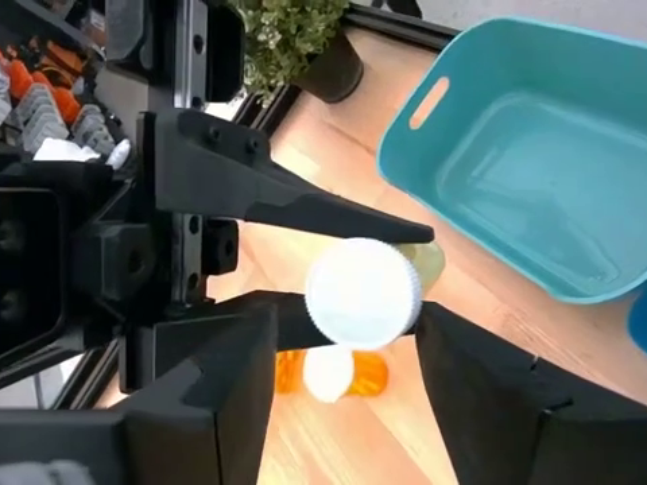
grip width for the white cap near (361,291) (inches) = 1.0
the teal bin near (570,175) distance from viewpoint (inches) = 12.7
